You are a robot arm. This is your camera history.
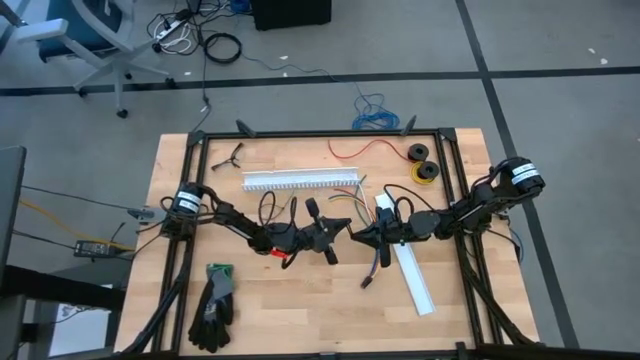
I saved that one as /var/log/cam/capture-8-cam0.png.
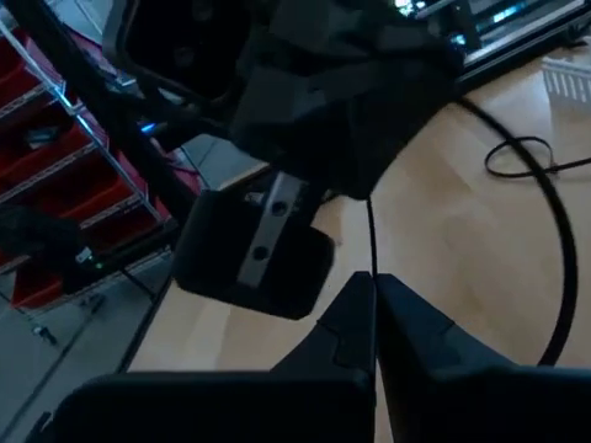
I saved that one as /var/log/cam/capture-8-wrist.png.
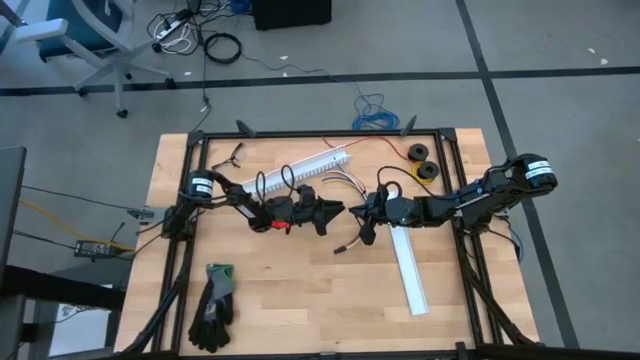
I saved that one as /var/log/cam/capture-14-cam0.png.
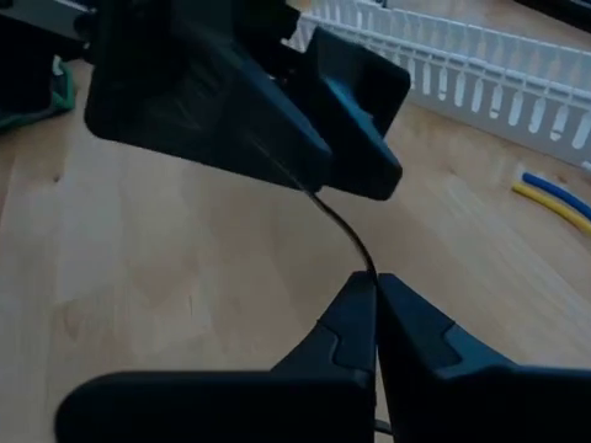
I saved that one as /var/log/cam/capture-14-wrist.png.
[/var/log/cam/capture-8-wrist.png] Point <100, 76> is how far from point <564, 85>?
0.57 meters.
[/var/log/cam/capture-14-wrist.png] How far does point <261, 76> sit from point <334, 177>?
0.04 meters.
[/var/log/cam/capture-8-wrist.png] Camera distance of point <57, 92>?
2.04 meters.
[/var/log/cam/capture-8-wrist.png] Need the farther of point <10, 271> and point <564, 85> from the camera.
Point <10, 271>.
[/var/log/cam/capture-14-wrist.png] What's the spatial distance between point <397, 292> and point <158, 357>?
0.17 meters.
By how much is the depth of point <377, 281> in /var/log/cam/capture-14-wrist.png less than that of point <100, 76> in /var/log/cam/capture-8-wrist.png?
0.47 meters.
